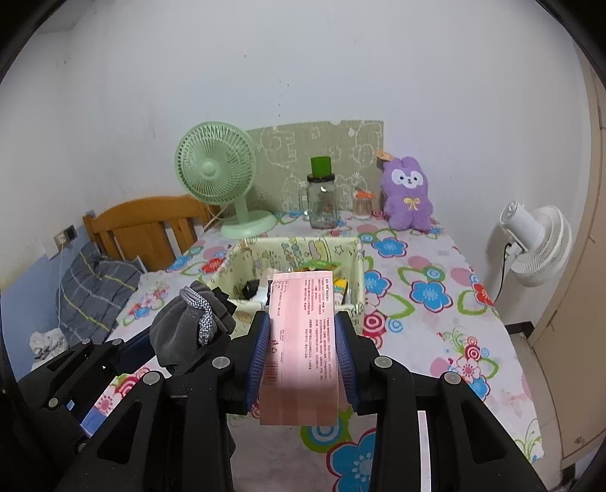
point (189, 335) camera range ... 111 millimetres
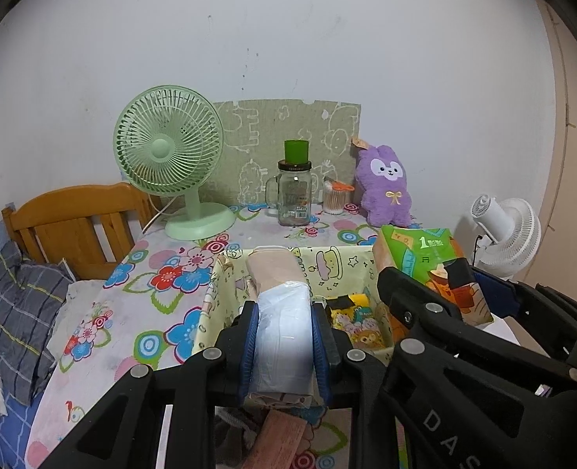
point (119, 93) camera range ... 457 millimetres
